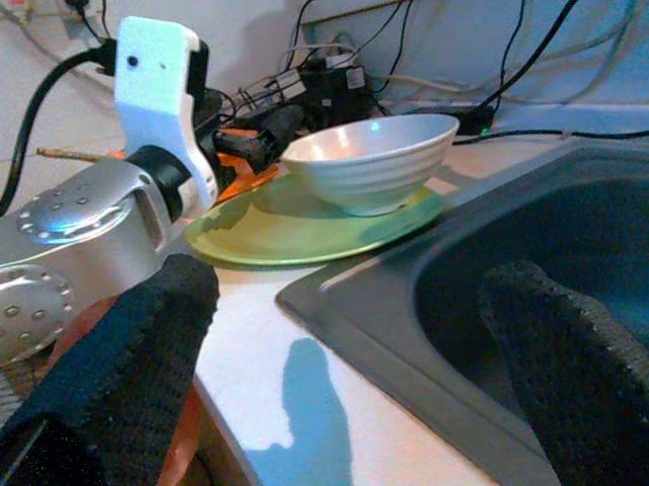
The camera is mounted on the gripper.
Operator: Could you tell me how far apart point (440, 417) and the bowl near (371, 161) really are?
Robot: 0.183 meters
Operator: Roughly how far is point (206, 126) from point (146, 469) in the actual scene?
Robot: 0.232 meters
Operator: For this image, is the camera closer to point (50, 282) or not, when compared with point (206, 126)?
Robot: yes
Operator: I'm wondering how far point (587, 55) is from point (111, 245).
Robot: 0.551 meters
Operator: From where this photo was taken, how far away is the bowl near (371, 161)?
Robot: 0.302 meters
